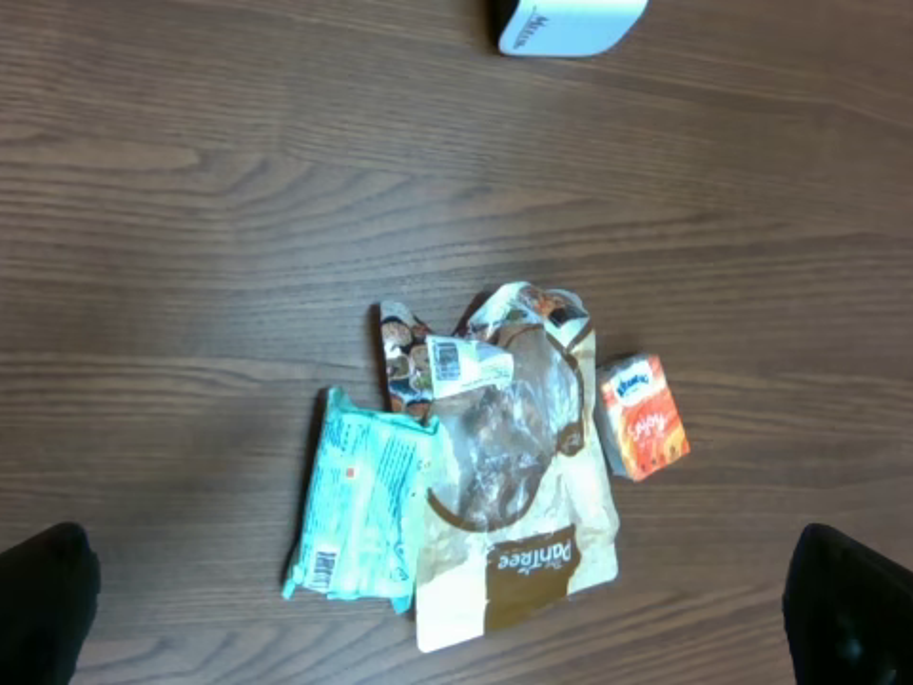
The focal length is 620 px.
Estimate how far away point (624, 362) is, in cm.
41.5
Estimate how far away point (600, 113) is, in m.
0.437
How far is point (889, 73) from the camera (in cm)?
51.5
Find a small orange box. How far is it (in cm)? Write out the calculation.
Location: (643, 436)
Endpoints: (618, 363), (654, 470)
Apparent size = sqrt((654 - 618)^2 + (470 - 363)^2) = 113 px
Actual size: about 7.7 cm
Depth = focal length * actual size / apparent size = 620 * 7.7 / 113 = 42.2 cm
